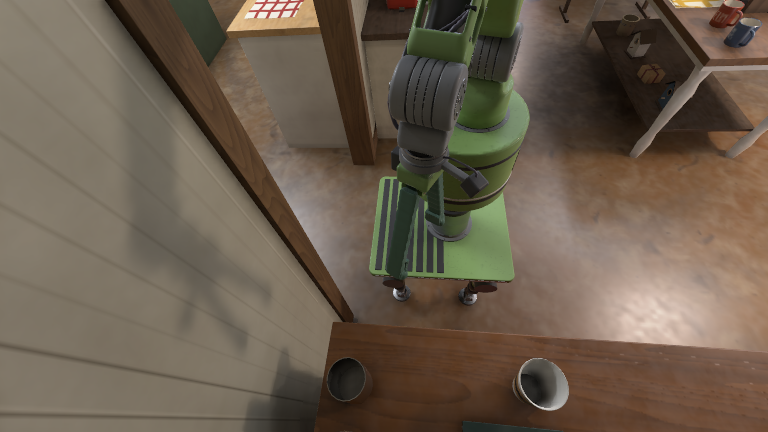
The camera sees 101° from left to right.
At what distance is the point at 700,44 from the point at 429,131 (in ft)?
6.398

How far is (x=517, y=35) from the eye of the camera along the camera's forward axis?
26.59 inches

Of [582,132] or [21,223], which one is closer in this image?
[21,223]

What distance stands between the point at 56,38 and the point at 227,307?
46.9 centimetres

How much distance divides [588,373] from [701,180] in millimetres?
2093

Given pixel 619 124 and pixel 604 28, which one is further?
pixel 604 28

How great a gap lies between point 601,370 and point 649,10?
12.974 feet

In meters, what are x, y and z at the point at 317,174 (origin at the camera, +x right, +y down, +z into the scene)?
(-0.484, -0.302, 2.313)

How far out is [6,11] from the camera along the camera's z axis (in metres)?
0.285

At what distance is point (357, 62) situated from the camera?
1651mm

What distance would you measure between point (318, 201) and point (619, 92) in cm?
248.8

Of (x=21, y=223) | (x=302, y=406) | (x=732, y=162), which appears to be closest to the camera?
(x=21, y=223)

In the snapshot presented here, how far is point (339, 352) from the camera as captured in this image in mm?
782

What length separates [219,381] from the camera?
0.605 metres

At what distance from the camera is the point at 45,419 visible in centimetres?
32.3

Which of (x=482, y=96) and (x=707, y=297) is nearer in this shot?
(x=482, y=96)

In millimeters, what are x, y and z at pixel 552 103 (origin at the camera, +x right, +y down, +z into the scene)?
(1328, -887, 2504)

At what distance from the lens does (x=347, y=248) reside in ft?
6.428

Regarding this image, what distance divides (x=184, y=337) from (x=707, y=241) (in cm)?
248.8

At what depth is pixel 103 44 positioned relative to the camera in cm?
37.1

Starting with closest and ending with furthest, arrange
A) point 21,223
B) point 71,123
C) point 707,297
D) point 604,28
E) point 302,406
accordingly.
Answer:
point 21,223, point 71,123, point 302,406, point 707,297, point 604,28

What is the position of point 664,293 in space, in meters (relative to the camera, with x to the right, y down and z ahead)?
(1.458, 0.403, 1.652)

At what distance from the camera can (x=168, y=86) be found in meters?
0.466
